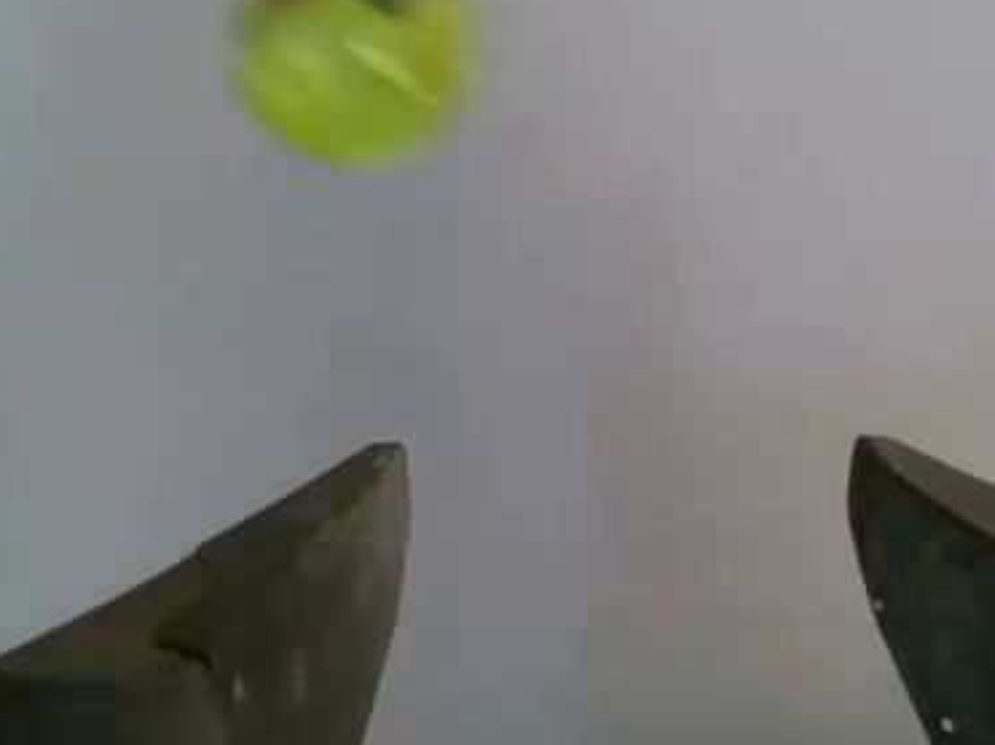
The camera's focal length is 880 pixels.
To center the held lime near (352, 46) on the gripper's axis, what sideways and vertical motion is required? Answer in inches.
left 1.9, up 1.9

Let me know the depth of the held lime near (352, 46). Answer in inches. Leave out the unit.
6.6

